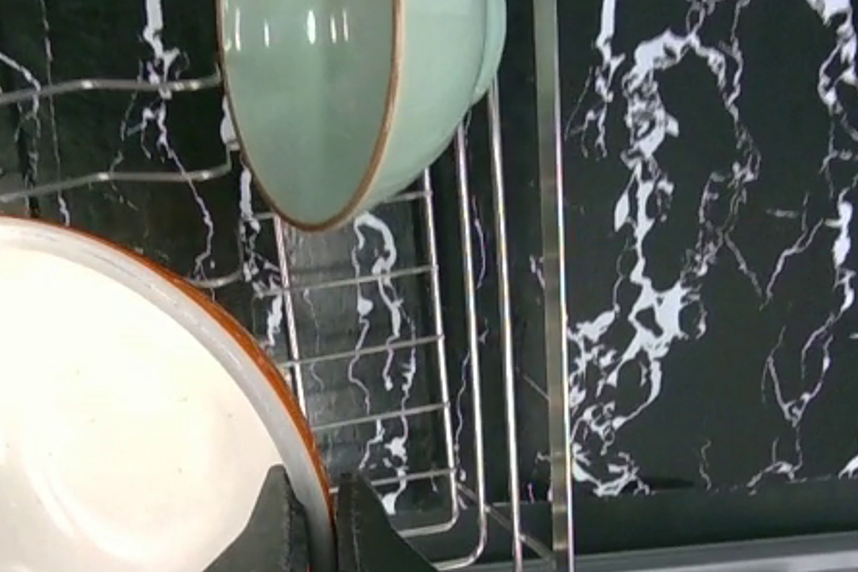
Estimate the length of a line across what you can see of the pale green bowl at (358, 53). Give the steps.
True size ≈ 9.0 cm
Edge pixels: (223, 73), (495, 73)
Apparent size = 495 − 223 = 272 px
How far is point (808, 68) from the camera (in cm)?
33.8
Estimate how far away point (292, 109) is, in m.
0.241
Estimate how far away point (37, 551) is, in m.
0.181
